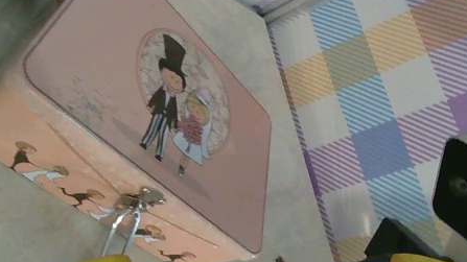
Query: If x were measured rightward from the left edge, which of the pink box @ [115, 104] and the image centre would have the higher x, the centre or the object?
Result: The centre
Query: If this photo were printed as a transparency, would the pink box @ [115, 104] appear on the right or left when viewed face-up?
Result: Left
